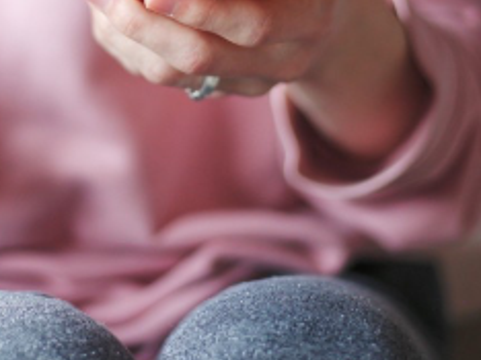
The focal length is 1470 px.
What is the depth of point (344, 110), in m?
0.645
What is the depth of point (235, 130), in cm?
70.9
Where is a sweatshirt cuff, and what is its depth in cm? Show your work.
Position in the image: (405, 157)
Endpoints: (305, 194), (449, 52)
Size in pixels = sqrt((449 - 305)^2 + (194 - 52)^2) = 202 px
True size ≈ 9.0 cm
Depth = focal length * true size / size in pixels = 1470 * 9.0 / 202 = 65.5 cm
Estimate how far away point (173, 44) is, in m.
0.548
